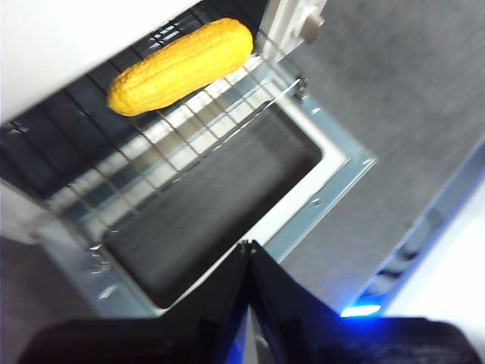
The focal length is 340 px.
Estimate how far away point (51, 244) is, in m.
0.33
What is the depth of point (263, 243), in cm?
34.4
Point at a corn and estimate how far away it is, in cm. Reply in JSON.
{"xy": [206, 54], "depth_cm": 29.2}
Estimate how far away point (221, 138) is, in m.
0.39
